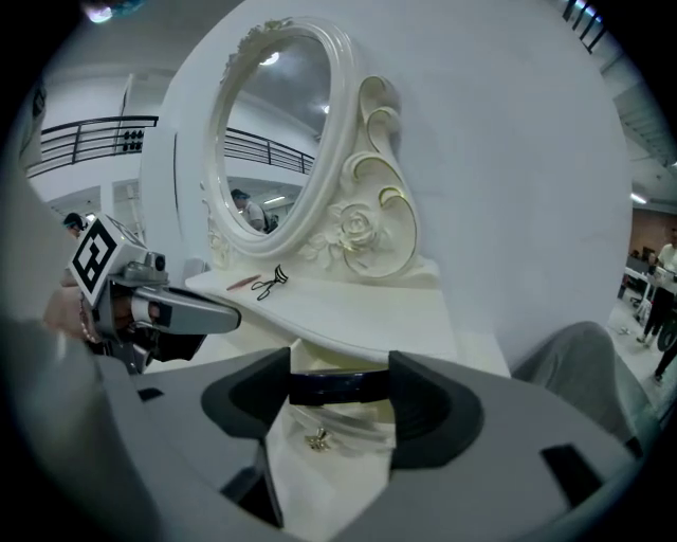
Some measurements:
Say the depth of the surface at (212,227). Reply in plain English.
Around 443 millimeters.

How far into the scene is the surface at (442,260), counting from the camera? Reply in plain English.
That's 222 millimeters.

Which one is more in the foreground, the surface at (222,279) or the surface at (221,314)? Reply in plain English.
That would be the surface at (221,314).

Can you tell me which is farther away, the surface at (322,251) or the surface at (438,164)? Reply in plain English.
I'd go with the surface at (322,251).

130 millimeters — is the surface at (441,304) closer than that to the camera?
No.

